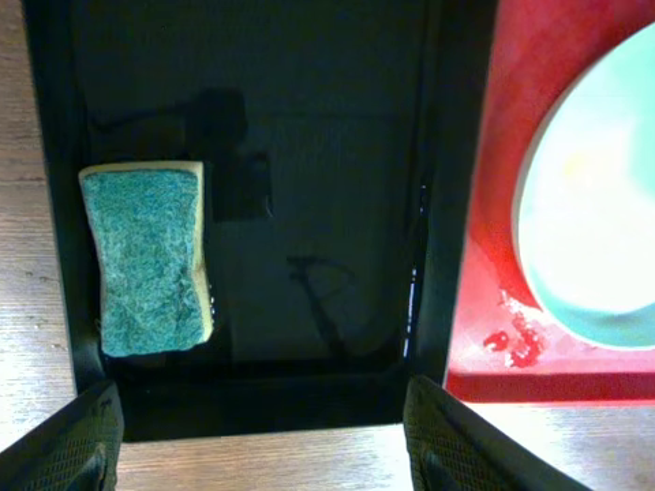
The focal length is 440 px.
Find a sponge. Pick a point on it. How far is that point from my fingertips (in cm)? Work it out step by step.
Where the fingertips would meet: at (261, 403), depth ≈ 9.5 cm
Sponge: at (149, 258), depth ≈ 20.5 cm
Forward = object depth − fingertip depth = 20.5 − 9.5 = 11.0 cm
Right of the fingertips ≈ -5.3 cm
Down from the fingertips ≈ -2.8 cm
Total distance = √(forward² + right² + down²) = √(11.0² + (-5.3)² + (-2.8)²) = 12.5 cm
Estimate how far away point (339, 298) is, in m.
0.256
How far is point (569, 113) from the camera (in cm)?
23.5
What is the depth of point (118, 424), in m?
0.094
